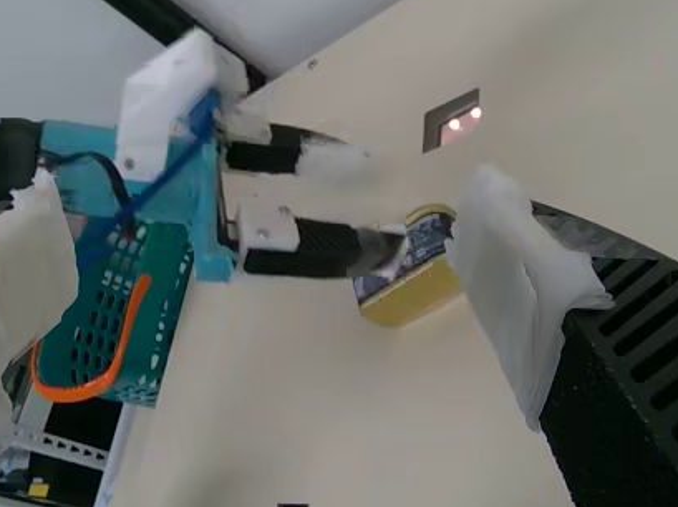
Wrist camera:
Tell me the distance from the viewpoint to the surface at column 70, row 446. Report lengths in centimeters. about 134.4 centimeters
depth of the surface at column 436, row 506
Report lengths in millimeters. about 450 millimeters
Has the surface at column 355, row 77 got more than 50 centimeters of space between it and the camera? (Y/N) Y
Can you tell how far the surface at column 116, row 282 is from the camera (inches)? about 39.8 inches
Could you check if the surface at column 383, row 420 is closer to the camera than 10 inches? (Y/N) N
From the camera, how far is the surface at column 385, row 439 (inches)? about 19.8 inches
